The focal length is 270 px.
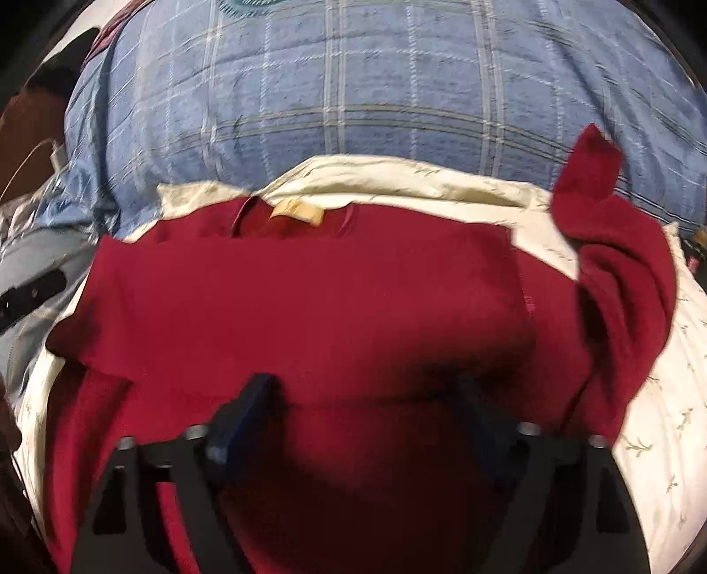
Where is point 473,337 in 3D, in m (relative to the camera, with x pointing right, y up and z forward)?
(0.052, -0.017, 0.113)

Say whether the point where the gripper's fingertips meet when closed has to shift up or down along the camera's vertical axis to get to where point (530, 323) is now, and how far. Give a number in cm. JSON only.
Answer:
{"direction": "up", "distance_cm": 2.4}

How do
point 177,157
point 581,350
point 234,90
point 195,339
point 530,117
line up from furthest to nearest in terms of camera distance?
point 177,157 → point 234,90 → point 530,117 → point 195,339 → point 581,350

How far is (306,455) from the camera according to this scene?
0.10 metres

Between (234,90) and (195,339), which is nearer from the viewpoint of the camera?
(195,339)

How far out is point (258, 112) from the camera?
0.751 ft

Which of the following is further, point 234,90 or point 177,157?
point 177,157

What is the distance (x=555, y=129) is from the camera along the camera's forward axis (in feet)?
0.61

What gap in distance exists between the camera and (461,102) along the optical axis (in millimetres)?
201

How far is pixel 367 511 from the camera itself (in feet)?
0.27

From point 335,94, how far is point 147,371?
0.28 m

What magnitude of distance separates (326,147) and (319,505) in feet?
0.94

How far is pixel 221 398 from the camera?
0.12 meters

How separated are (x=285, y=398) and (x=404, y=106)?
0.26 metres

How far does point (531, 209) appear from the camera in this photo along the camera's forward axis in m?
0.23

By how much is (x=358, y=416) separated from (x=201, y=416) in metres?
0.08

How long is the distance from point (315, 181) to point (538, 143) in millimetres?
237

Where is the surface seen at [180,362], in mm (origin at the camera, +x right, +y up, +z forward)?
(-101, -36, 128)

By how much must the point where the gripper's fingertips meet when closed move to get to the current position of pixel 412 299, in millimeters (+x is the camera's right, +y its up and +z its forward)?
(25, 36, 1)

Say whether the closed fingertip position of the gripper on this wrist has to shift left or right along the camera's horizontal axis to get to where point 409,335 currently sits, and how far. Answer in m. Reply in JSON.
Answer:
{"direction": "right", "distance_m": 0.022}

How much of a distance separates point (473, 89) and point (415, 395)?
27.6 cm

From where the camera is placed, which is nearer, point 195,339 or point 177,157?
point 195,339

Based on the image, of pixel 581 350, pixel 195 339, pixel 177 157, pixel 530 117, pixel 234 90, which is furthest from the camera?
pixel 177 157

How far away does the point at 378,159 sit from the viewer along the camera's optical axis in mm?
238

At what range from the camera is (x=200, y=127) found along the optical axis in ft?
0.78

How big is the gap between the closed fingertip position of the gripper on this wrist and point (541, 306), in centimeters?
11.1

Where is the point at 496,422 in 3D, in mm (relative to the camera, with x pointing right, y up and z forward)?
(45, -41, 75)
